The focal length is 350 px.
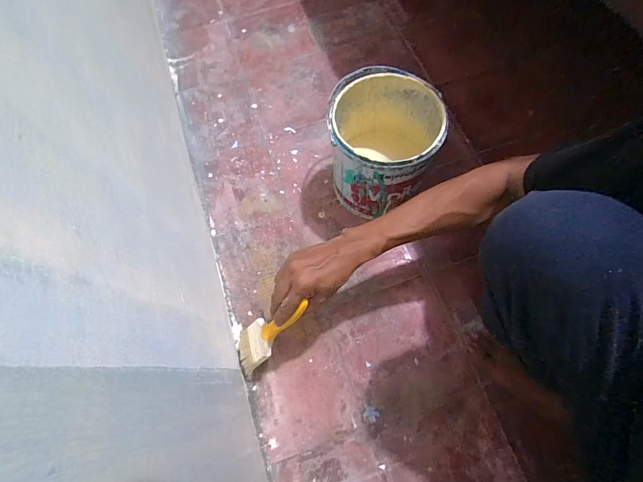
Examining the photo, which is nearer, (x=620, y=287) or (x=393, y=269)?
(x=620, y=287)

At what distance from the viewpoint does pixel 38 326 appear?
0.212m

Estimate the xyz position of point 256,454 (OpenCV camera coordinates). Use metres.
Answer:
(-0.100, 0.329, 0.536)

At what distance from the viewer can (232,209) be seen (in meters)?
0.709

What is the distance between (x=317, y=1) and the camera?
0.944m

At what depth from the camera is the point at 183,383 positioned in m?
0.373

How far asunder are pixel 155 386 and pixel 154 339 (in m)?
0.044

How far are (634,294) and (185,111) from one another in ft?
2.793

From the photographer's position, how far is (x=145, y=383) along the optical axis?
30.4cm

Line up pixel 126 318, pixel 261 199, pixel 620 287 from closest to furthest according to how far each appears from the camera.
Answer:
pixel 620 287
pixel 126 318
pixel 261 199

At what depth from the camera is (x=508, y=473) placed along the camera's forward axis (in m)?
0.505

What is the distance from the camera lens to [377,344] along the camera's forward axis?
597 mm

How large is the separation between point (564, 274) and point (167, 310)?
39.3 centimetres

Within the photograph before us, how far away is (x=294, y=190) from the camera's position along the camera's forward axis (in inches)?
28.22

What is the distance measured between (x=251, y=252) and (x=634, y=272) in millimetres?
555

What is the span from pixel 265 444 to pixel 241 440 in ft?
0.222

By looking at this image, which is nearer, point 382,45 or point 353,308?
point 353,308

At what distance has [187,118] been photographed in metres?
0.805

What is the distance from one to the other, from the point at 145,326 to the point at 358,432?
1.251ft

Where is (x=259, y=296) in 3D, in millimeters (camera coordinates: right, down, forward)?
(-113, 102, 638)

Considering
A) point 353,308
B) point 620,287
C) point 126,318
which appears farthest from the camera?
point 353,308

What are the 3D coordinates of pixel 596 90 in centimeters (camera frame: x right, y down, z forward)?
(54.1, -29.6, 68.3)
